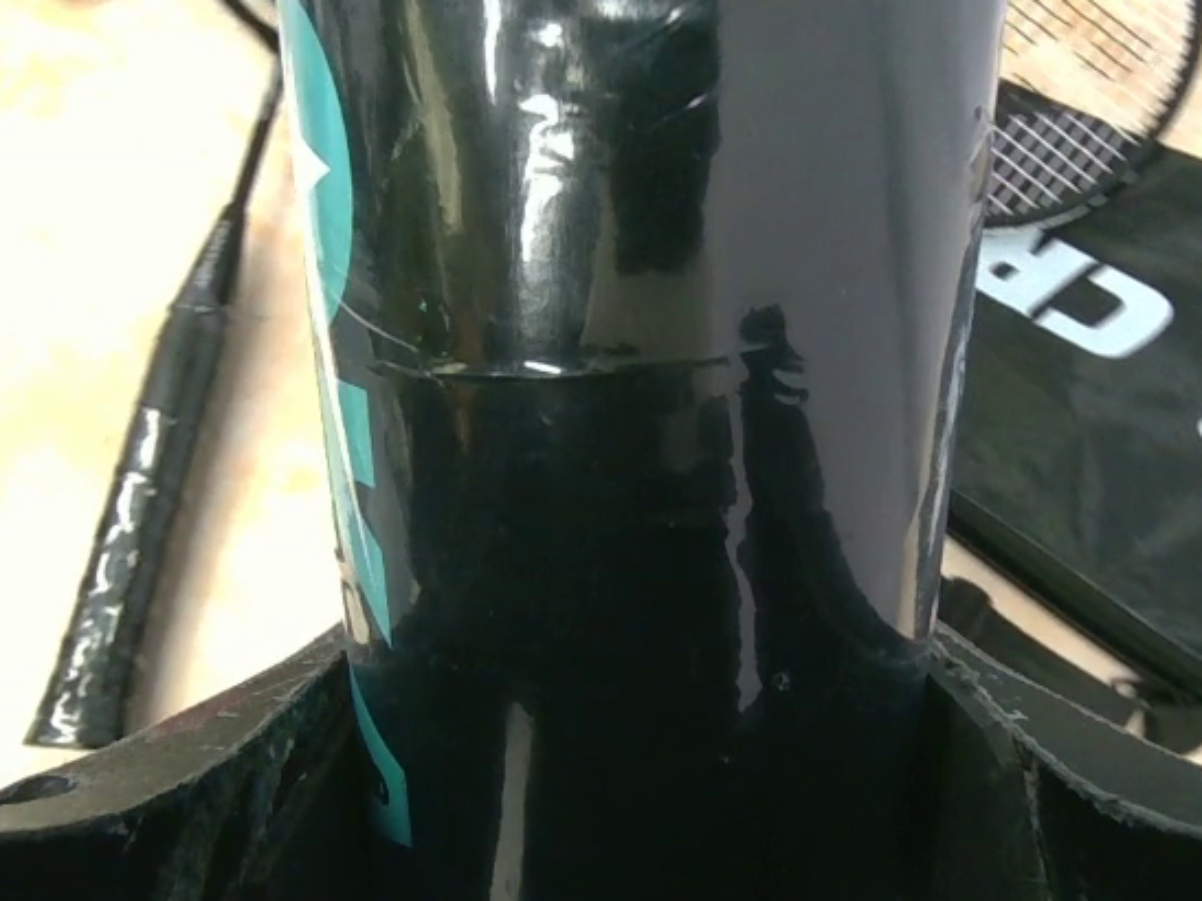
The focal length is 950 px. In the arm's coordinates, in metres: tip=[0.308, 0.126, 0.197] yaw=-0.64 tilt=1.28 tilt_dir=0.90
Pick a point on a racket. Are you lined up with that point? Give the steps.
Racket: at (1108, 3)
Going straight down, the gripper lands at: (648, 612)
Offset right in the image ≈ 0.220 m
Offset up in the image ≈ 0.334 m
Image right, in the arm's axes = (cos(yaw), sin(yaw)) = (cos(-0.64), sin(-0.64)) = (0.802, -0.597)
Image up, in the arm's axes = (-sin(yaw), cos(yaw)) = (0.597, 0.802)
Move = offset right × image right + offset up × image up = 0.220 × (0.802, -0.597) + 0.334 × (0.597, 0.802) = (0.376, 0.137) m
Target = tip + move = (0.308, 0.126) + (0.376, 0.137) = (0.684, 0.263) m
Length of the move = √(0.376² + 0.137²) = 0.400 m
Lined up (within 0.02 m)? 0.400 ≥ 0.02, so no
